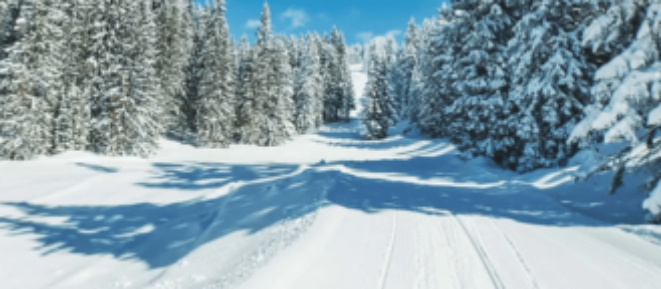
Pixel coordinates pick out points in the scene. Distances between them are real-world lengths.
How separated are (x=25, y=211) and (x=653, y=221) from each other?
1468 cm

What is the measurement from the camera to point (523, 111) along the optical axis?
21.2m

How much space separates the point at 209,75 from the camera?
46585 mm

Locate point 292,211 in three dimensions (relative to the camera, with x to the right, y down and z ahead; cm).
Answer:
(-95, 149, 1089)

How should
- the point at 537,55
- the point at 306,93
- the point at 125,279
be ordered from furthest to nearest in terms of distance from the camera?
the point at 306,93 → the point at 537,55 → the point at 125,279

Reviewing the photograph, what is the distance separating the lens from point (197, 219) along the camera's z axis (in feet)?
42.2

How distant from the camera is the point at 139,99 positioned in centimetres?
3490

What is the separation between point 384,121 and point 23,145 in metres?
47.9

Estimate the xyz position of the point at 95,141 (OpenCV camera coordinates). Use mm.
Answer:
(-18068, -154, 34032)

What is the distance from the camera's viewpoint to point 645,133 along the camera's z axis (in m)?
10.7

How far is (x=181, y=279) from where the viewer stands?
275 inches

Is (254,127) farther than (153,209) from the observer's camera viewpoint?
Yes

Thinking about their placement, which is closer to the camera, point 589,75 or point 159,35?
point 589,75

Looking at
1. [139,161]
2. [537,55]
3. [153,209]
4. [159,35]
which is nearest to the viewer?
[153,209]

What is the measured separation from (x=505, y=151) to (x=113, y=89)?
2641 cm

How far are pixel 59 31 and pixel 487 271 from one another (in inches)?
1279

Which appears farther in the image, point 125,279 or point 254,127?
point 254,127

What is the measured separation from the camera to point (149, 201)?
15.5 m

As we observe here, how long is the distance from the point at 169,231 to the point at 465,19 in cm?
1882

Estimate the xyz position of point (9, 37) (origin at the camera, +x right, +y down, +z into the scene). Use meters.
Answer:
(-22.44, -7.41, 29.39)

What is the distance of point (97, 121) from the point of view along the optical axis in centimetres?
3350

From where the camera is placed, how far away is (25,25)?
28.3 meters

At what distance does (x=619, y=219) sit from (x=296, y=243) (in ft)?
25.3
